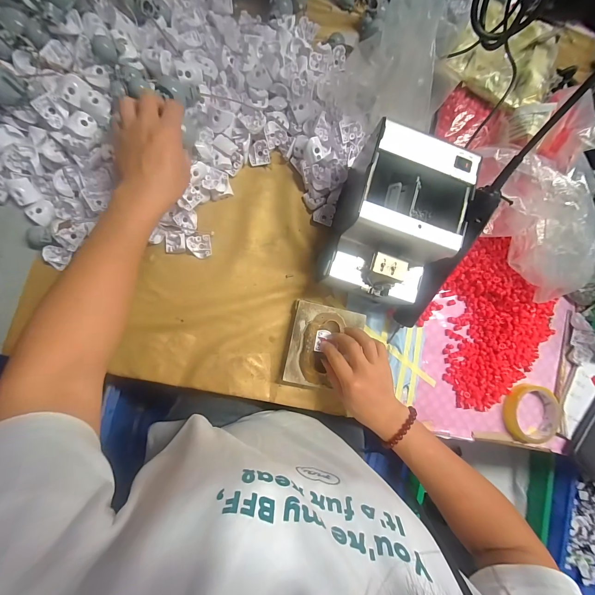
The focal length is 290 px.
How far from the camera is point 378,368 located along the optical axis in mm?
361

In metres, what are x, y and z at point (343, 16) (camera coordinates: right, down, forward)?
(0.083, -0.500, 0.510)

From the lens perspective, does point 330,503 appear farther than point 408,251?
No

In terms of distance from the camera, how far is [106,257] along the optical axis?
0.258 m

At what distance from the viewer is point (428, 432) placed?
358mm

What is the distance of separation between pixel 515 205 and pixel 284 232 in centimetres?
32.5

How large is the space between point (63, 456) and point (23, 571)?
6.1 centimetres

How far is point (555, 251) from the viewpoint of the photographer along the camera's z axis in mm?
402

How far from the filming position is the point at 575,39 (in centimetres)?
61.4

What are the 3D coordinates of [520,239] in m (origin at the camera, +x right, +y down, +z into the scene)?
(0.357, -0.094, 0.458)

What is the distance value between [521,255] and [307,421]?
0.421m

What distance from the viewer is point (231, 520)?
0.611ft

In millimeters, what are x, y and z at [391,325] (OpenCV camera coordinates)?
(147, 44, 449)

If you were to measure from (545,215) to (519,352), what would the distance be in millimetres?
220

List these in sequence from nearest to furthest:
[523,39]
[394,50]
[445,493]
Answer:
[445,493] → [394,50] → [523,39]

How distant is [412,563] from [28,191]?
0.566 meters

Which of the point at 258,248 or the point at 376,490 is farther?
the point at 258,248

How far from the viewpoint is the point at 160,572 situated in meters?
0.155

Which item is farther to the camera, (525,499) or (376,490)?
(525,499)

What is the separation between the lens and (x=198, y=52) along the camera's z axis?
0.409m

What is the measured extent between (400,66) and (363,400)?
0.449 meters

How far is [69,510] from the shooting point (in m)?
0.172

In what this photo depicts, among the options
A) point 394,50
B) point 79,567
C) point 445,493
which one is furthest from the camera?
point 394,50
